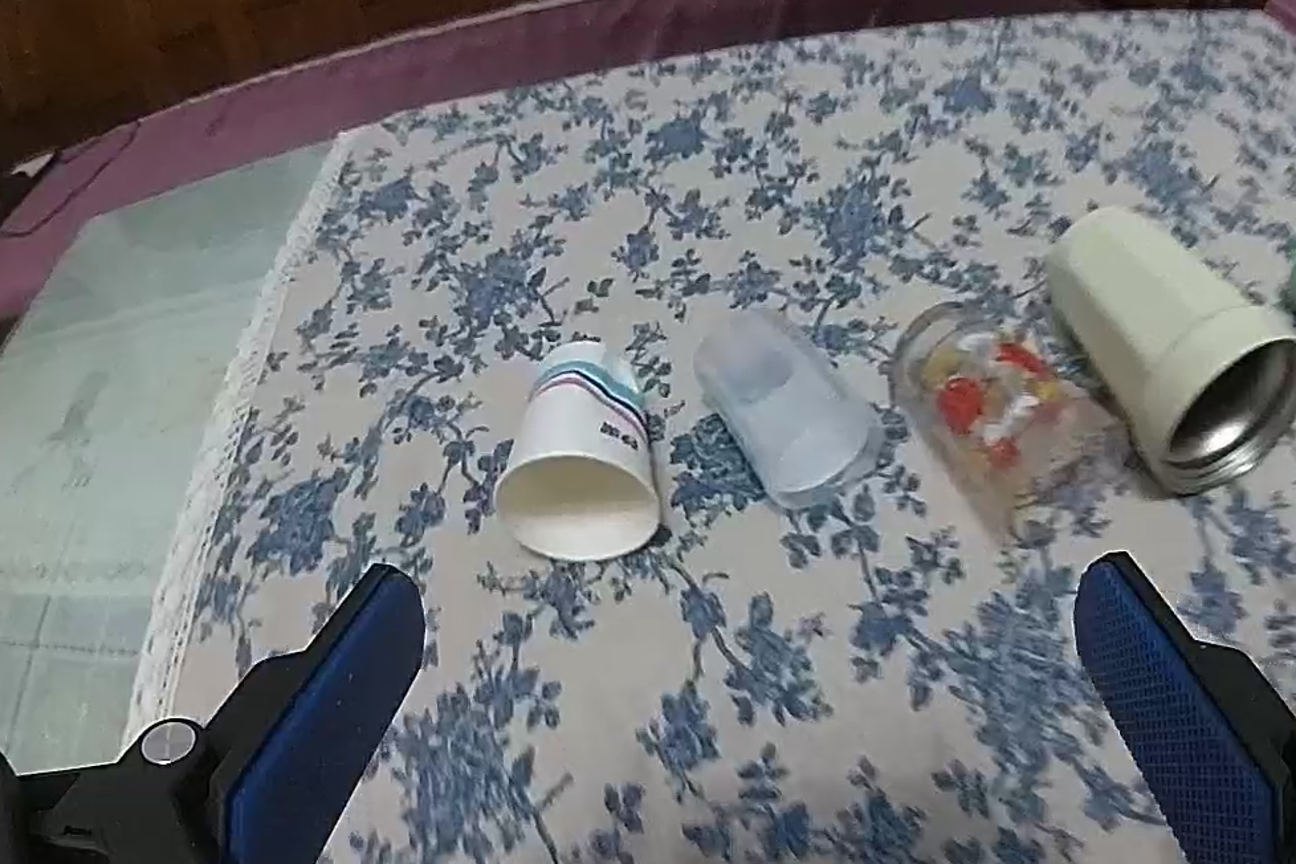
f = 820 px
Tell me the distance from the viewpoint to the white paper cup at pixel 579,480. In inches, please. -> I'd say 13 inches.
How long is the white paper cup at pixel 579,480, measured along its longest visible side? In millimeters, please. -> I'd say 98 millimeters.
